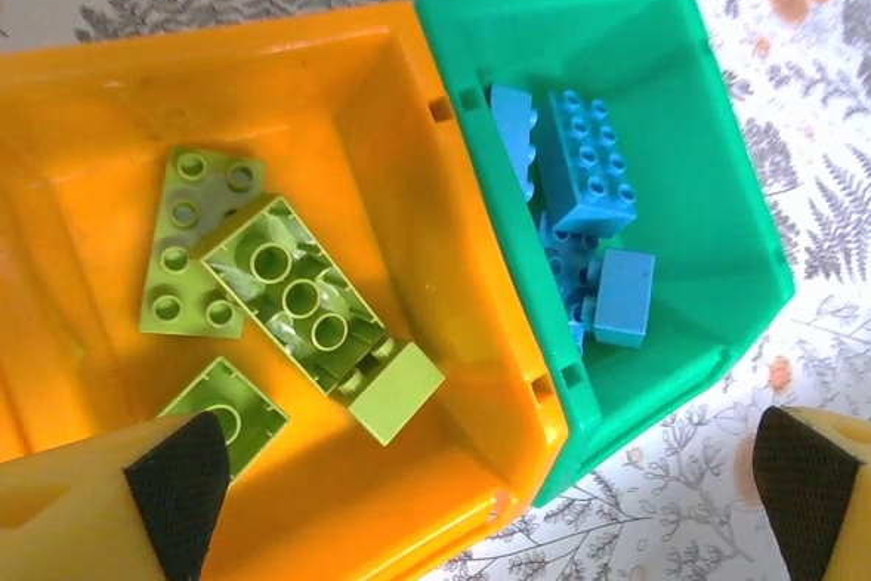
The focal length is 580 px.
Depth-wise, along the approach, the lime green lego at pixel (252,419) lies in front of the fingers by 0.070 m.
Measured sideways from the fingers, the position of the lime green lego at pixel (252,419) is 0.075 m to the left.
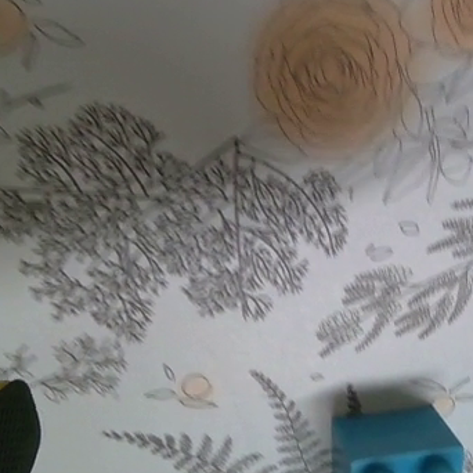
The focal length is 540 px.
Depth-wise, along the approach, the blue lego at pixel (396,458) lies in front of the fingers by 0.029 m.
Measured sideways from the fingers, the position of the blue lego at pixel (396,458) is 0.031 m to the right.
